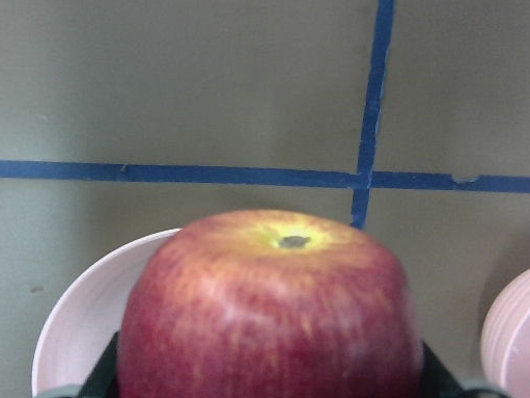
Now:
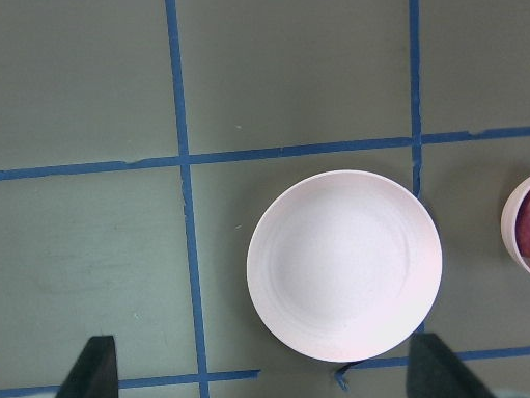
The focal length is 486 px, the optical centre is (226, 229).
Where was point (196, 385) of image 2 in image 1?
out of view
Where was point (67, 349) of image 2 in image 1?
out of view
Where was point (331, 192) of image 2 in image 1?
hidden
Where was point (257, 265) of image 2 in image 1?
hidden
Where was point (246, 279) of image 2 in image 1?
hidden
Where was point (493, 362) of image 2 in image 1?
out of view
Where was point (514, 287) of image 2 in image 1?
out of view
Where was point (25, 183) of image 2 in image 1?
out of view
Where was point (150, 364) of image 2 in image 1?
out of view
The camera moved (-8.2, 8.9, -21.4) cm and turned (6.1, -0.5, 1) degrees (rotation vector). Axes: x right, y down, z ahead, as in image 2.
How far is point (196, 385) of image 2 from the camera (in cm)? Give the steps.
In image 1: out of view, so can't triangulate
Estimated depth ≈ 53.1 cm
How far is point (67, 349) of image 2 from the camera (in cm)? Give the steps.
In image 1: out of view, so can't triangulate
Estimated depth ≈ 52.4 cm
